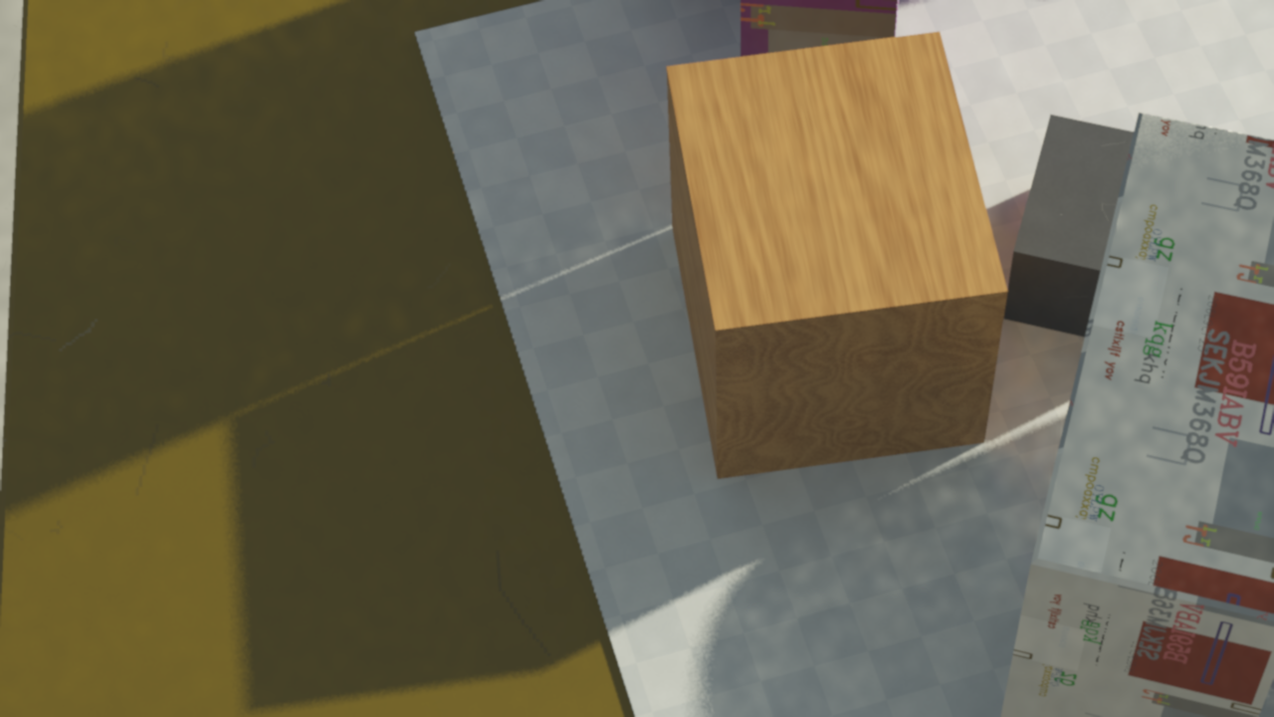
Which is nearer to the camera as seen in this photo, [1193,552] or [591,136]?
[1193,552]

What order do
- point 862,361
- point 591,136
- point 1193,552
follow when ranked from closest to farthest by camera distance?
point 1193,552 < point 862,361 < point 591,136

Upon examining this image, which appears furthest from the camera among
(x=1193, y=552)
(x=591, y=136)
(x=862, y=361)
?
(x=591, y=136)

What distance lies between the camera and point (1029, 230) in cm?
61.7

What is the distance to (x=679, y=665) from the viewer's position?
1.938 ft

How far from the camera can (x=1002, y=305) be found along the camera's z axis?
571 mm

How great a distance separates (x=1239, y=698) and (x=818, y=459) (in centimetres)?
20.0

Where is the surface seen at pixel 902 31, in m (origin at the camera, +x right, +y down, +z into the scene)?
(0.069, -0.085, 0.688)

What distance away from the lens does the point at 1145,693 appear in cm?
43.4

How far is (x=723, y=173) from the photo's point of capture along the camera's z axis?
0.586 m

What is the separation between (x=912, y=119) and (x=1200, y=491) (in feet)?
0.640

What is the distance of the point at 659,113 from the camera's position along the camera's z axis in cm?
67.6

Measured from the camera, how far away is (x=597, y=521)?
2.006ft

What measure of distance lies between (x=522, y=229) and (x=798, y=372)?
0.344ft

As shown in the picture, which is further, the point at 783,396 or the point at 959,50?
the point at 959,50

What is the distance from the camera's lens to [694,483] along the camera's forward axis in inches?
24.25

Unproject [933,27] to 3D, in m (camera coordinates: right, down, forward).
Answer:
(0.077, -0.086, 0.688)

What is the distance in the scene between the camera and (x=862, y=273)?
22.45 inches

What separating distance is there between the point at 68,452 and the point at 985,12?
26.1 centimetres

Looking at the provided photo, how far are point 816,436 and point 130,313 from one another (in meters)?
0.173

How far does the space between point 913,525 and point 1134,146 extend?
0.574 feet

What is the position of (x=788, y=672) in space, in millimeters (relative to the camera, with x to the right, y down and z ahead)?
(34, 70, 589)
